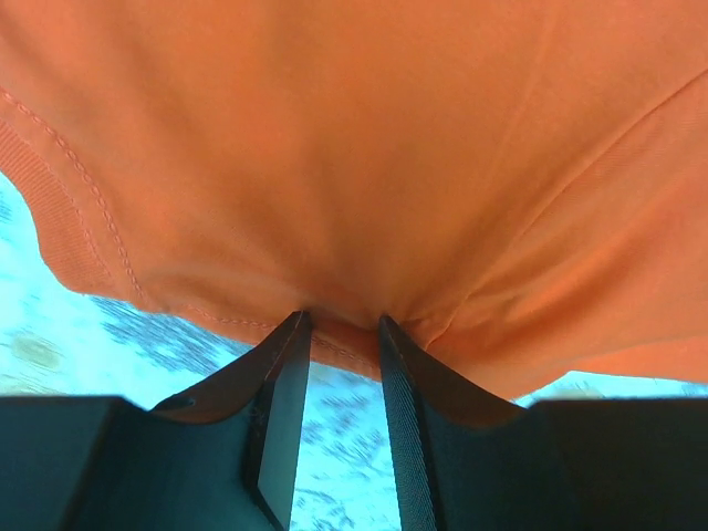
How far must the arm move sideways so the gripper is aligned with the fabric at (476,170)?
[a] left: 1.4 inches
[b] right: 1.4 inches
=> b
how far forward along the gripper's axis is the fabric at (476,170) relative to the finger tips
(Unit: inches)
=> 0.4 inches
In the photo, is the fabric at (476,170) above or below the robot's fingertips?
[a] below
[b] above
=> b
